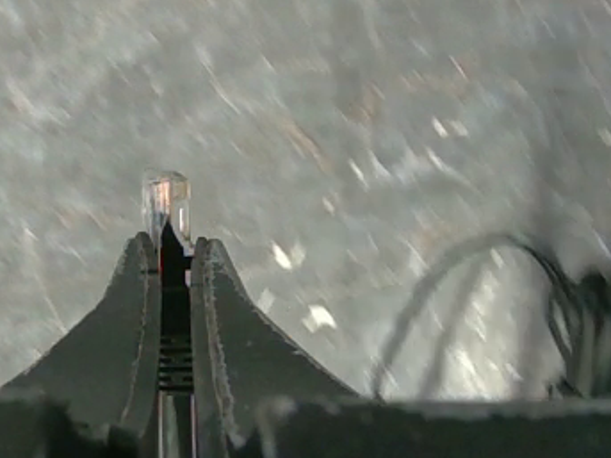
The camera is separated from the spot at column 442, row 287 by 9.7 inches.
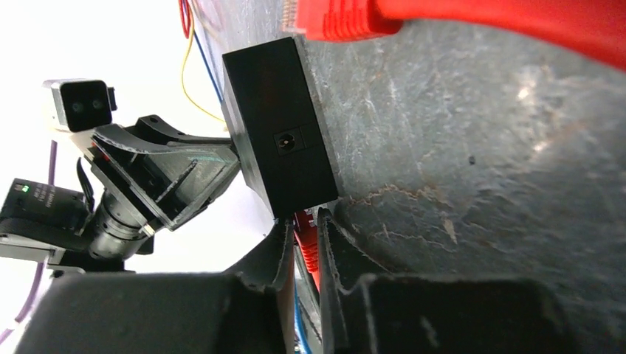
The camera is separated from the spot at column 246, row 139 by 5.1 inches.
